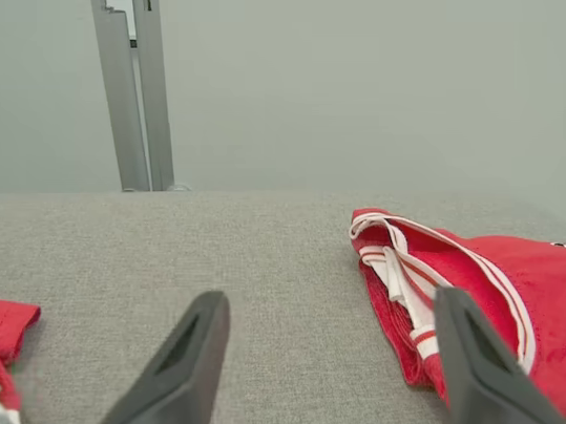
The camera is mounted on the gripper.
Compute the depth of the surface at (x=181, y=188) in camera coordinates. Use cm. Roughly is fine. Depth: 77 centimeters.
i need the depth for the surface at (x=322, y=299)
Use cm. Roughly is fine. That's 31 centimeters.
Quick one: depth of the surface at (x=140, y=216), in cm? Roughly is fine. I'd say 40 centimeters.
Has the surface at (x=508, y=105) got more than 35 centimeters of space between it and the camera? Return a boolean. True
